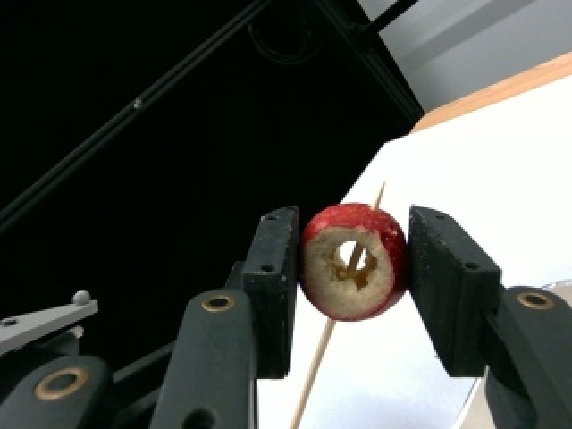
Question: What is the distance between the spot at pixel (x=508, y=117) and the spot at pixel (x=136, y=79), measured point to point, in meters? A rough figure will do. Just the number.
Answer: 1.08

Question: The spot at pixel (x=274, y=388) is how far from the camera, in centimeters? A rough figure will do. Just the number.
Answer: 33

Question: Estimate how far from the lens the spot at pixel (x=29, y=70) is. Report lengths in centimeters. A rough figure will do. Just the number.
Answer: 106

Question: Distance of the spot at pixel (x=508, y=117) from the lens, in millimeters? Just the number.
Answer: 362

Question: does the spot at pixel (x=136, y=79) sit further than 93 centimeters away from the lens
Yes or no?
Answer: Yes

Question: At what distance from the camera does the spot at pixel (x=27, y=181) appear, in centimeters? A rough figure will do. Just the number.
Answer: 105

